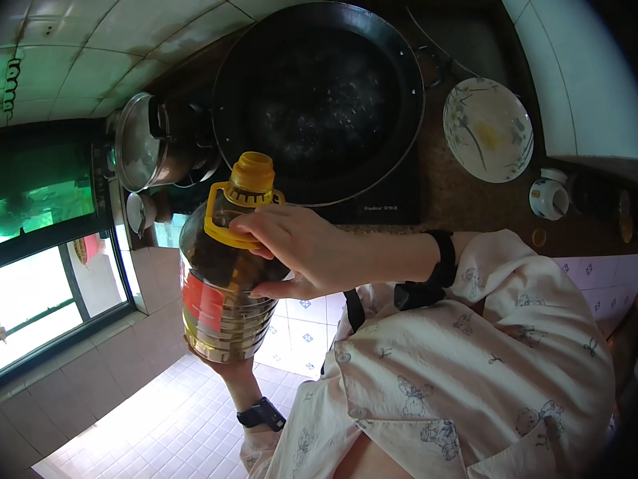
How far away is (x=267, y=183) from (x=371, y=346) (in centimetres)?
22.8

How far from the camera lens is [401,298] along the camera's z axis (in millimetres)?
293

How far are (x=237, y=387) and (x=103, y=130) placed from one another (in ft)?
3.334

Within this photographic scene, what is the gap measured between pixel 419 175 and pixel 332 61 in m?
0.275

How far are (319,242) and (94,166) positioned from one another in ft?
3.334

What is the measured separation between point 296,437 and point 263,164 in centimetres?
32.0

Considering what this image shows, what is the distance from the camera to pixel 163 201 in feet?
2.464

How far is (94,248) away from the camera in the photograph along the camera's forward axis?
1.201 metres

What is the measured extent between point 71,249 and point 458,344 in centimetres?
219.6

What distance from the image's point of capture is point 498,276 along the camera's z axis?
0.707 feet

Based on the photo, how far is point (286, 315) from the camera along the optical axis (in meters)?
1.648

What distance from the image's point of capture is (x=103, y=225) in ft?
2.298

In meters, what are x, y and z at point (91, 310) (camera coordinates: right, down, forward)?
(-1.810, 0.587, 1.260)

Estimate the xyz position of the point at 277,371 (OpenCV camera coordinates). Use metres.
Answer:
(-0.312, 1.070, 1.762)

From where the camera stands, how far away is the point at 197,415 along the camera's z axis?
1.272 m

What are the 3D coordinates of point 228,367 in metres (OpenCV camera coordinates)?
(-0.156, 0.231, 0.375)

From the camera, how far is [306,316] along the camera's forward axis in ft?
5.295

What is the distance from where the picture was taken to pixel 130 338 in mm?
709
